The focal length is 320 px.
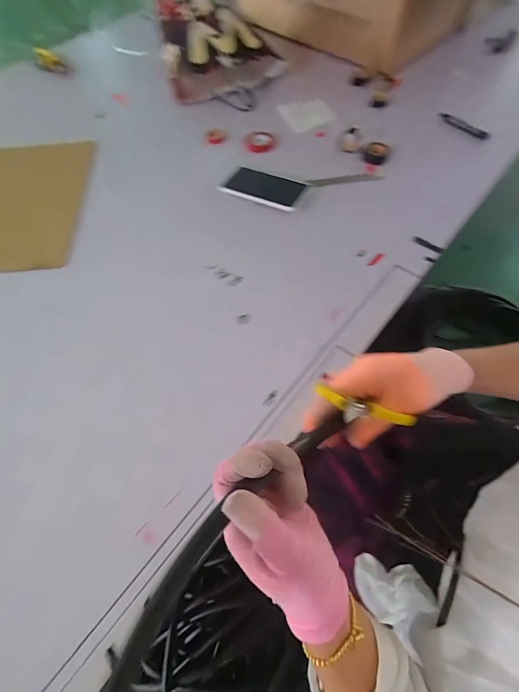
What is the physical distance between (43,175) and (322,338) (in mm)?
729

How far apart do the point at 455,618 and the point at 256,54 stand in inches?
43.90

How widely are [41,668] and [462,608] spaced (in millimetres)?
837

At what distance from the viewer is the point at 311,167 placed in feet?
2.39

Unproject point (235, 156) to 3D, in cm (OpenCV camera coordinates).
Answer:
(-5.5, -43.4, 73.0)

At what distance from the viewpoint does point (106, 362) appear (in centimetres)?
54.2

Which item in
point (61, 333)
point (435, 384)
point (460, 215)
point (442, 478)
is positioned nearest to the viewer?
point (435, 384)

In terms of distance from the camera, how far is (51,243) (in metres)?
0.83

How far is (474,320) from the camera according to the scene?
4.239 feet

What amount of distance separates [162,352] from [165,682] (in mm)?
566

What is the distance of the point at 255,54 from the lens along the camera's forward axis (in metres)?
0.80

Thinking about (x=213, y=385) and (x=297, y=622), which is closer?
(x=297, y=622)

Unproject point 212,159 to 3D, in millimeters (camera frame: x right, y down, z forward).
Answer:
(-112, -446, 760)

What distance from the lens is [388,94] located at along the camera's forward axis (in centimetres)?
83.6

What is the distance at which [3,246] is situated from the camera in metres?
0.79

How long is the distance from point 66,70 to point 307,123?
0.70 m

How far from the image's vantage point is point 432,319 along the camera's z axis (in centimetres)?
129.3

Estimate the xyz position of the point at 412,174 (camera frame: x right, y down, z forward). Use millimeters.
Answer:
(640, -719, 1333)

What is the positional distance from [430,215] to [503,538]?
1.71m

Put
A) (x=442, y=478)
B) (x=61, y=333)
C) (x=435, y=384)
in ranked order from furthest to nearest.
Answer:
(x=61, y=333) → (x=442, y=478) → (x=435, y=384)

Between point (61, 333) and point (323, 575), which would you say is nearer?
point (323, 575)

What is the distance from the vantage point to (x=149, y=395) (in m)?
0.56

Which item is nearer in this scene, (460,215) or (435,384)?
(435,384)
